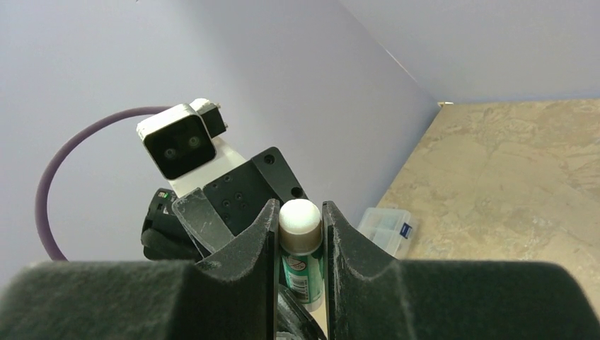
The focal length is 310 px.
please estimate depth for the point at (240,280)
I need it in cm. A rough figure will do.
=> 7cm
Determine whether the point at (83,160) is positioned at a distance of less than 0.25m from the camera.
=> no
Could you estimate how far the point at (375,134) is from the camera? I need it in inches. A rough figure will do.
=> 32in
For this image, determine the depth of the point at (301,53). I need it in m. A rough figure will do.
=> 0.71m
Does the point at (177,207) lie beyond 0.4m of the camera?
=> no
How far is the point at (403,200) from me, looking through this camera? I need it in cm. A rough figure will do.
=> 73cm
